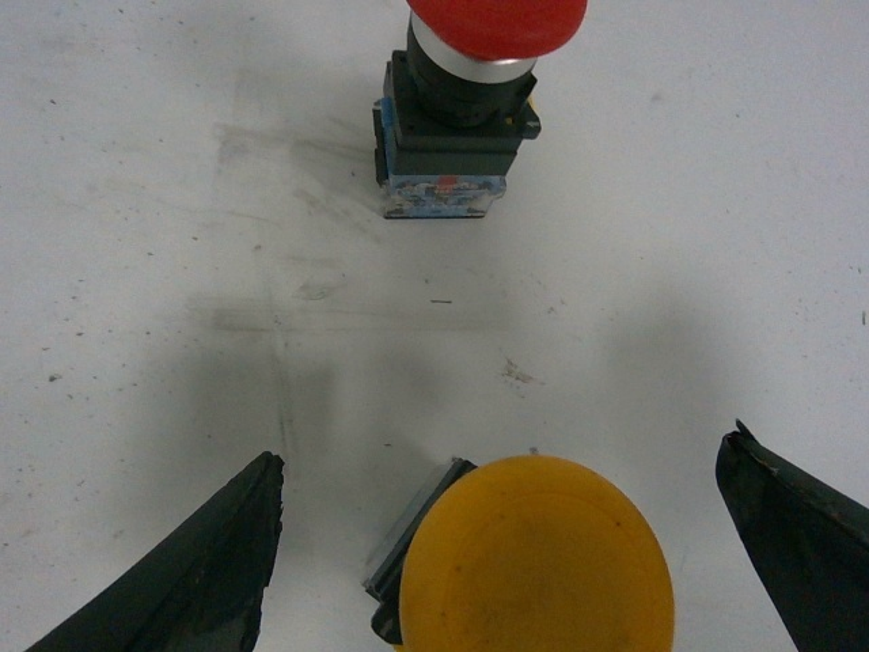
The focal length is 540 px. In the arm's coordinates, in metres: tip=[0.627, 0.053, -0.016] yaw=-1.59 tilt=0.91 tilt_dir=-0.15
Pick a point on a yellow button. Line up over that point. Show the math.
Yellow button: at (532, 557)
Going straight down, the gripper lands at: (433, 481)
Offset right in the picture ≈ 0.000 m
Offset up in the picture ≈ -0.017 m
Picture right, in the arm's axes = (cos(yaw), sin(yaw)) = (cos(-1.59), sin(-1.59)) = (-0.019, -1.000)
Picture up, in the arm's axes = (-sin(yaw), cos(yaw)) = (1.000, -0.019)
Move = offset right × picture right + offset up × picture up = 0.000 × (-0.019, -1.000) + (-0.017) × (1.000, -0.019) = (-0.017, 0.000) m
Goal = tip + move = (0.627, 0.053) + (-0.017, 0.000) = (0.610, 0.053) m
Distance to move = √((-0.017)² + 0.000²) = 0.017 m
Already lined up (within 0.02 m)? 0.017 < 0.02, so yes
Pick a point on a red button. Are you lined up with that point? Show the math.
Red button: at (490, 30)
Going straight down, the gripper lands at: (433, 481)
Offset right in the picture ≈ -0.004 m
Offset up in the picture ≈ 0.071 m
Picture right, in the arm's axes = (cos(yaw), sin(yaw)) = (cos(-1.59), sin(-1.59)) = (-0.019, -1.000)
Picture up, in the arm's axes = (-sin(yaw), cos(yaw)) = (1.000, -0.019)
Move = offset right × picture right + offset up × picture up = -0.004 × (-0.019, -1.000) + 0.071 × (1.000, -0.019) = (0.071, 0.003) m
Goal = tip + move = (0.627, 0.053) + (0.071, 0.003) = (0.698, 0.056) m
Distance to move = √(0.071² + 0.003²) = 0.071 m
Lined up (within 0.02 m)? 0.071 ≥ 0.02, so no
